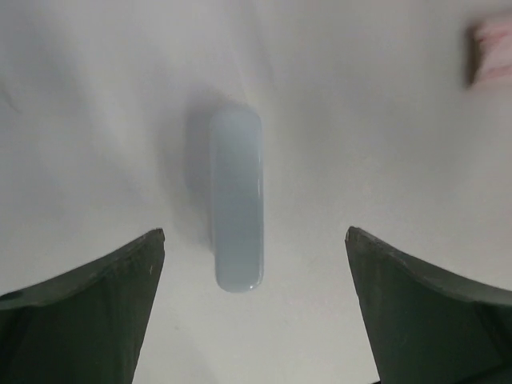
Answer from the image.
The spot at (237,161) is 4.8 centimetres above the table.
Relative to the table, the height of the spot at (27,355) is 15.2 centimetres.
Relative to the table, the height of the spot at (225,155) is 4.7 centimetres.
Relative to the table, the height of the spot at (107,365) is 12.9 centimetres.
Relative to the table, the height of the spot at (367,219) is 0.0 centimetres.
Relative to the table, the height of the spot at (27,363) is 15.3 centimetres.
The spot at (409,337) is 13.9 centimetres above the table.
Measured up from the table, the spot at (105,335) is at 12.7 centimetres.
